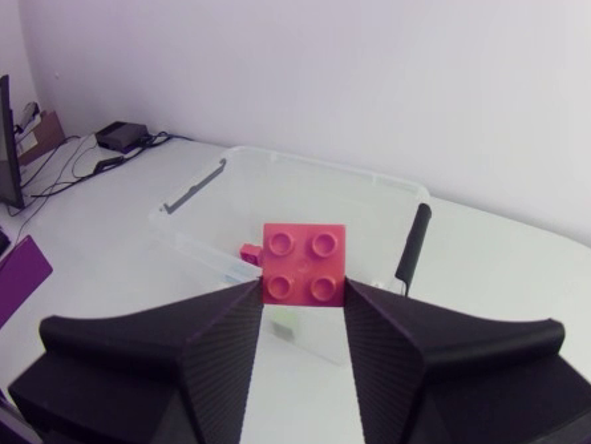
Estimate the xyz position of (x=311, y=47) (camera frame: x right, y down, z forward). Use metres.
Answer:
(0.028, -0.330, 0.504)

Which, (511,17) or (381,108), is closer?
(511,17)

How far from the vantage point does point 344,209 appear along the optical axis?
0.40 metres

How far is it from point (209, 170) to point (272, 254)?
314mm

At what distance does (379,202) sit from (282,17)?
40.8 centimetres

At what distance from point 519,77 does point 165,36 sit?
82.4 cm

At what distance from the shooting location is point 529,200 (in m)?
0.46

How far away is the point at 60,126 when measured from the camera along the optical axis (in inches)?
60.96

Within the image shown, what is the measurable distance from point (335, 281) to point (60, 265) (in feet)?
2.20

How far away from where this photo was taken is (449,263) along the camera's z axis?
1.475 ft

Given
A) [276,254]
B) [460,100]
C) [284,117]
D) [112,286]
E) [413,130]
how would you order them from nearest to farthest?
[276,254], [460,100], [112,286], [413,130], [284,117]

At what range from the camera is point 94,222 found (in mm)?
613

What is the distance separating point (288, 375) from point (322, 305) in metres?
0.29

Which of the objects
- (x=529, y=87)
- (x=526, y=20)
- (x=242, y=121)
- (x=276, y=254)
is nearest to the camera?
(x=276, y=254)

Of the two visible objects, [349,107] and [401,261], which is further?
[349,107]

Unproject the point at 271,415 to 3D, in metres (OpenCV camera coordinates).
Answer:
(-0.030, 0.229, 0.305)

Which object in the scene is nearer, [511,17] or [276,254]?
[276,254]

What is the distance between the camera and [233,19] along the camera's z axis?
1.753 ft

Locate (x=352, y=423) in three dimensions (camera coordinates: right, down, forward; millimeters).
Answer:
(63, 234, 289)

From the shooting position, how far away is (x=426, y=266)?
0.45 meters

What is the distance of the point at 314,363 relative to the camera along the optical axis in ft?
1.16

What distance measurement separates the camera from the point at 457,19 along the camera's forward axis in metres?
0.34

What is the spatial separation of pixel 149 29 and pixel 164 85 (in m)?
0.18
